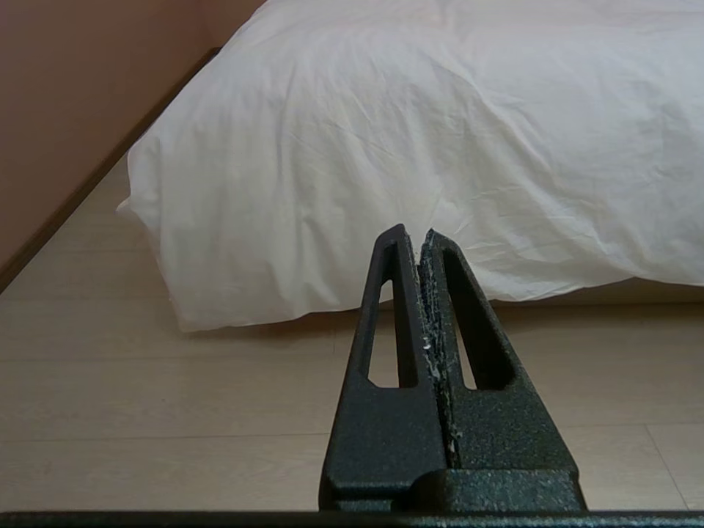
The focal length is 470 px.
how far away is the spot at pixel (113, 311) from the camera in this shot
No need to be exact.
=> Looks like 115 cm.
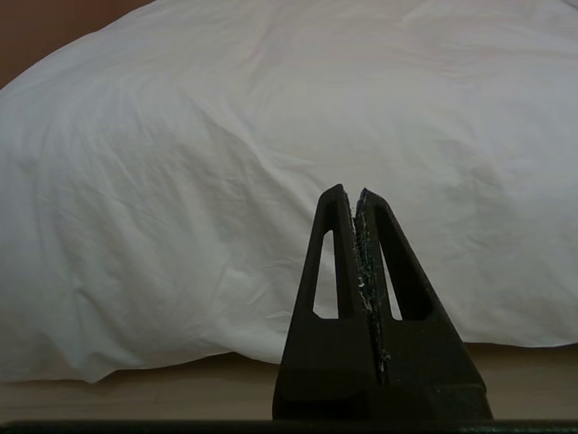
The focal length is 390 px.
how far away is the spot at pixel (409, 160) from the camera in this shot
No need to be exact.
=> Looks like 51 cm.
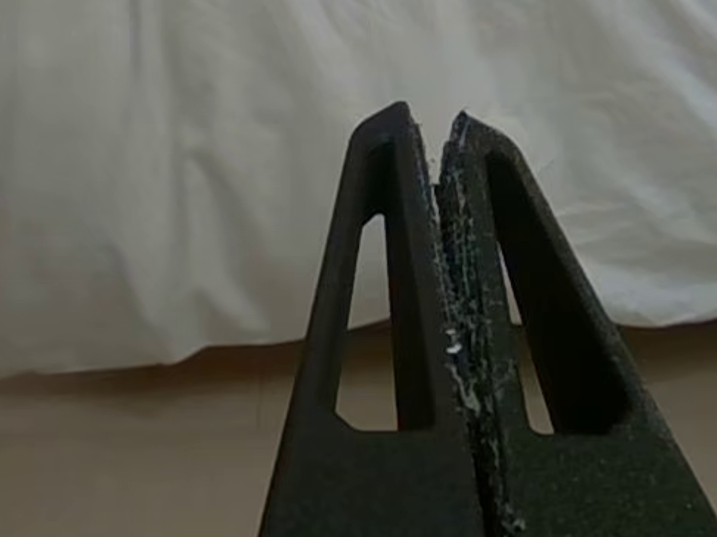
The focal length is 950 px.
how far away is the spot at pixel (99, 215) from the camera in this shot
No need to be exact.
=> Looks like 75 cm.
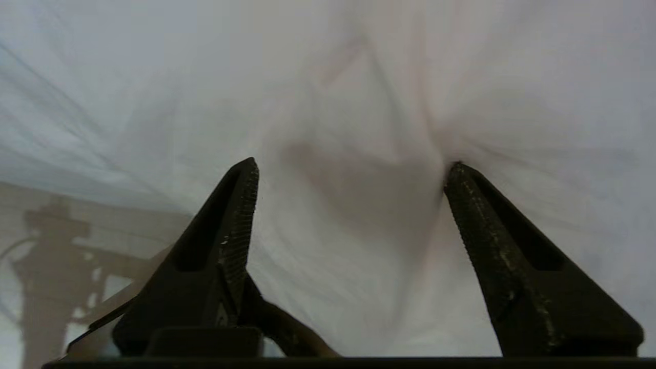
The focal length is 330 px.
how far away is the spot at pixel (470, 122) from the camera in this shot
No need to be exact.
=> Looks like 13 cm.
